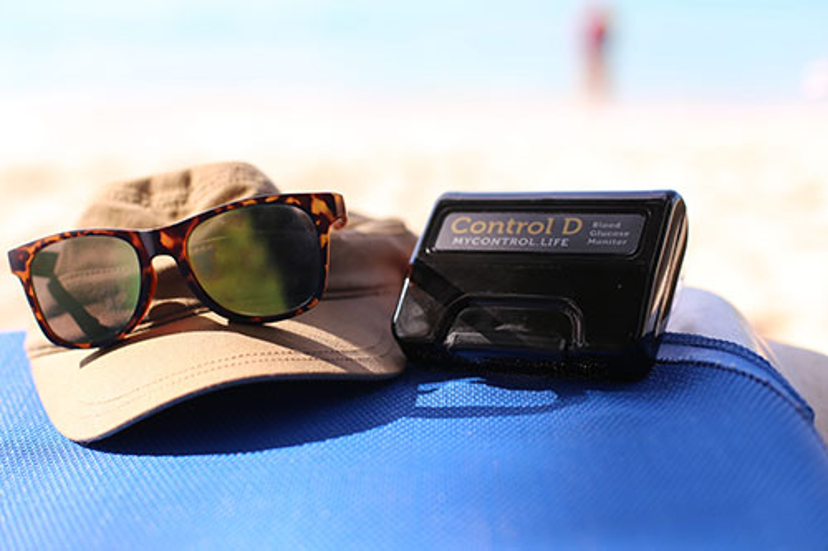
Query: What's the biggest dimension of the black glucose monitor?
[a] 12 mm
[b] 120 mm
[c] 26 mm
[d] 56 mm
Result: b
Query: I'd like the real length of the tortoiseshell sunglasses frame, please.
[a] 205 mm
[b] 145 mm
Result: b
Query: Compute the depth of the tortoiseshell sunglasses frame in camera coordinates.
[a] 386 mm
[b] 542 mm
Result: b
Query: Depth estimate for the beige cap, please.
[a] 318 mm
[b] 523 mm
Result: b
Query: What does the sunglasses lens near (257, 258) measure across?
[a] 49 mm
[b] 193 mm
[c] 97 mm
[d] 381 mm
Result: a
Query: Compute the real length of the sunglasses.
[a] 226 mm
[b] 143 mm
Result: b
